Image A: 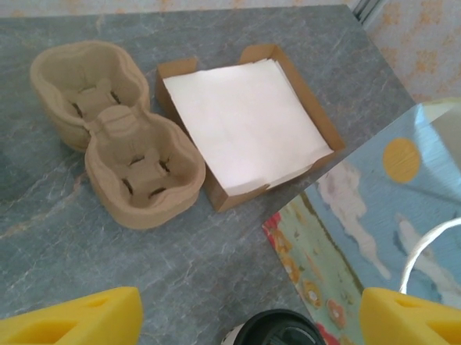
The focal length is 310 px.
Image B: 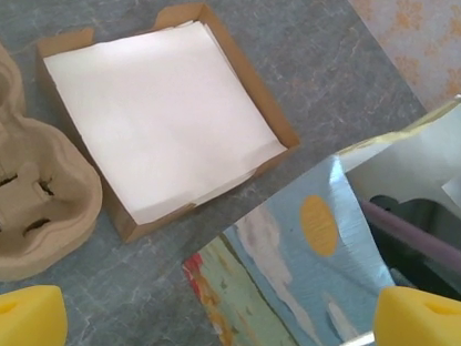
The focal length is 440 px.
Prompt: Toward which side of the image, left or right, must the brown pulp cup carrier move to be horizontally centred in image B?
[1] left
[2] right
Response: 2

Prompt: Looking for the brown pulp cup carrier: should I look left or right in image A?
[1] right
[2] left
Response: 2

